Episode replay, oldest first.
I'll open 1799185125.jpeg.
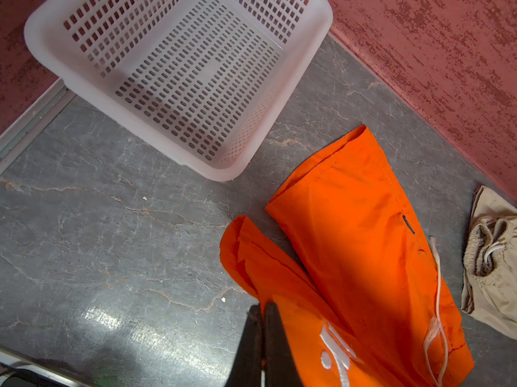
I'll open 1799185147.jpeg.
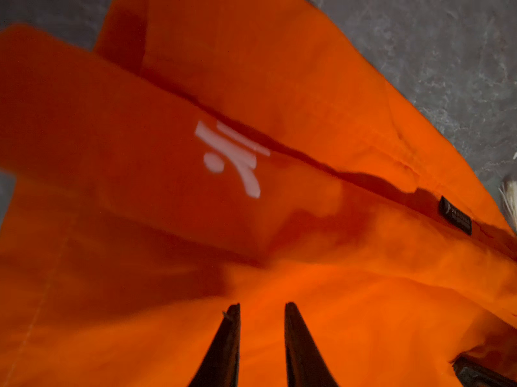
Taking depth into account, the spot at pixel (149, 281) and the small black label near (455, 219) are 20.3 centimetres apart.
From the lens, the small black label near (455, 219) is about 15.8 centimetres away.
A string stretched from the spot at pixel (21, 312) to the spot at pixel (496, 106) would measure 29.6 centimetres.
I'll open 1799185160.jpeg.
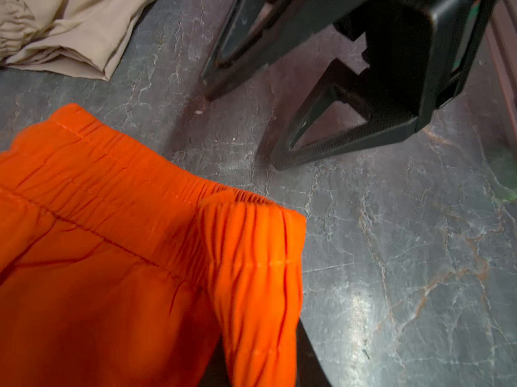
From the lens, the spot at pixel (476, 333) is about 12.7 centimetres away.
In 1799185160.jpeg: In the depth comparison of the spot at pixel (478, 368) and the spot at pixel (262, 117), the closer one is the spot at pixel (478, 368).
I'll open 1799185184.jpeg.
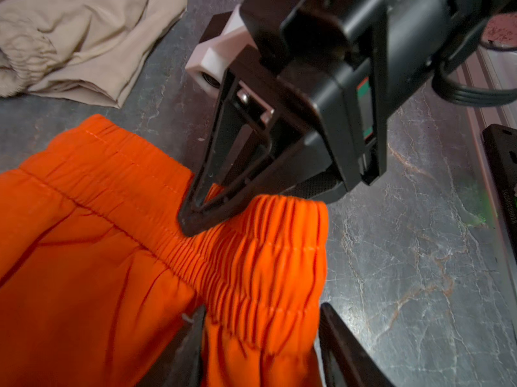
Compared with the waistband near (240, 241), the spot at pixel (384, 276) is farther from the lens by 7.6 centimetres.
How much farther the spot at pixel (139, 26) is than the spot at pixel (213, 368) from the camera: 15.9 centimetres.
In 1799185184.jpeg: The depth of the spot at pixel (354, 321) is 14.7 centimetres.
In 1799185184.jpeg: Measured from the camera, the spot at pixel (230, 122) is 11.0 centimetres away.
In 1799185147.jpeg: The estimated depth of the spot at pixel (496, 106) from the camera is 15.9 centimetres.
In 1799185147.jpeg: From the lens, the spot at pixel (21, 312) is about 8.3 centimetres away.
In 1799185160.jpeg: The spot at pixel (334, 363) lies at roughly 11.8 centimetres from the camera.
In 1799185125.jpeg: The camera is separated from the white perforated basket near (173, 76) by 36.3 centimetres.
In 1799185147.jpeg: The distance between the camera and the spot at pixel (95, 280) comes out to 8.9 centimetres.
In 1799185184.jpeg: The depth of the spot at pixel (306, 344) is 7.4 centimetres.
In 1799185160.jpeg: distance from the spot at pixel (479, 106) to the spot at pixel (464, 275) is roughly 16.6 centimetres
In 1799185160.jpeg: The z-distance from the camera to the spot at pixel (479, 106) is 20.7 centimetres.
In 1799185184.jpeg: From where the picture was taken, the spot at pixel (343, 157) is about 8.3 centimetres away.
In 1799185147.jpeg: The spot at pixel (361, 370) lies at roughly 15.8 centimetres from the camera.
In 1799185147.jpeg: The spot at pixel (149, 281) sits 9.7 centimetres from the camera.
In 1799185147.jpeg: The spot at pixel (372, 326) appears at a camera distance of 15.2 centimetres.
